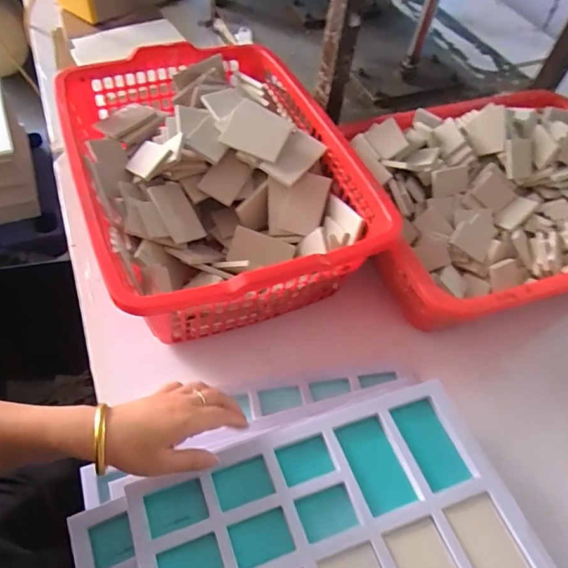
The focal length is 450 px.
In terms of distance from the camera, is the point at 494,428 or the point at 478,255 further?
the point at 478,255

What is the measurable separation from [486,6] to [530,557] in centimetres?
119.5

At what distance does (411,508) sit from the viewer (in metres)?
0.431

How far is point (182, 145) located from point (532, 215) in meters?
0.505

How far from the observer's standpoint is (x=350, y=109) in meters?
0.829

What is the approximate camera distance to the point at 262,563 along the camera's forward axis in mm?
389

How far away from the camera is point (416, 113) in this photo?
0.724m

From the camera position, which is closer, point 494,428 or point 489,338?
point 494,428

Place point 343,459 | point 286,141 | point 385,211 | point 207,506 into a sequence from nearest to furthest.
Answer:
1. point 207,506
2. point 343,459
3. point 385,211
4. point 286,141

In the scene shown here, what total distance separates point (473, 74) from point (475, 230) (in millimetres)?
447

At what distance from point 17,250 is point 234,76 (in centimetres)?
104.0

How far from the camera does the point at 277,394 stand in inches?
22.14

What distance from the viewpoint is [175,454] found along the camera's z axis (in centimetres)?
39.5

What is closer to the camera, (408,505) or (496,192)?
(408,505)

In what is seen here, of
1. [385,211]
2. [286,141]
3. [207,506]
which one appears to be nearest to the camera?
[207,506]

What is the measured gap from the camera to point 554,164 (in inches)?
25.94

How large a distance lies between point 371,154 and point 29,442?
0.581 m

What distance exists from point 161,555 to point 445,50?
101.1 cm

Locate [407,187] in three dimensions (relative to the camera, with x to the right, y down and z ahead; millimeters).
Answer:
(175, -138, 673)

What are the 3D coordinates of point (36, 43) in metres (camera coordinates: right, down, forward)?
(-0.590, -0.570, 1.050)

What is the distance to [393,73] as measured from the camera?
3.045 ft

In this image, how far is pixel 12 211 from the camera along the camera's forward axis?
4.592 feet

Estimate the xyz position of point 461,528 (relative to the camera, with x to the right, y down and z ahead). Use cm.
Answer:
(16.3, 22.8, 42.8)
